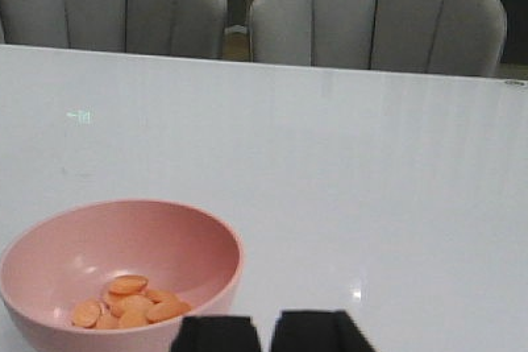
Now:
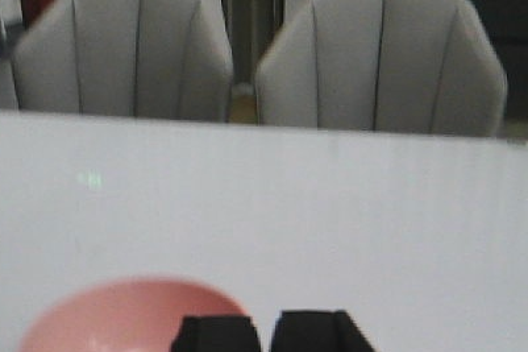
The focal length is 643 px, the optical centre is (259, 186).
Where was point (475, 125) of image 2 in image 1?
[473, 65]
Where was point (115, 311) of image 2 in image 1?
[101, 232]
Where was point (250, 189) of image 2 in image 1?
[241, 122]
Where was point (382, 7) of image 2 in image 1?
out of view
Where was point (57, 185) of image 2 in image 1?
[44, 114]
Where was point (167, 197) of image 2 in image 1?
[157, 128]
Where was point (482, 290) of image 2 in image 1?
[472, 221]
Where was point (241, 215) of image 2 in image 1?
[231, 147]
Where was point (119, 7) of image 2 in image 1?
out of view
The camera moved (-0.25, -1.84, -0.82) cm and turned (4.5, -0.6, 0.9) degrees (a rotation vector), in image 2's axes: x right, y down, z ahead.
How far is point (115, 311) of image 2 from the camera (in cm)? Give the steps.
Match in image 1: (101, 232)
Lens distortion: small
Without the rotation = (101, 232) rotated by (-4.5, 0.6, -0.9) degrees = (108, 285)
Parallax in y = 285 - 311 = -26 px
Pixels from centre = 285 - 186 = 99 px
Depth = (focal length * move down - pixels from centre * move ahead) / parallax = (643 * (-1.84) - 99 * (-0.82)) / (-26) = (-1183.12 - (-81.18)) / (-26) = -1101.94 / (-26) = 42.4 cm
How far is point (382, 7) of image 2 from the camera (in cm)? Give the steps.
Match in image 1: out of view, so can't triangulate
Estimated depth ~ 125.9 cm
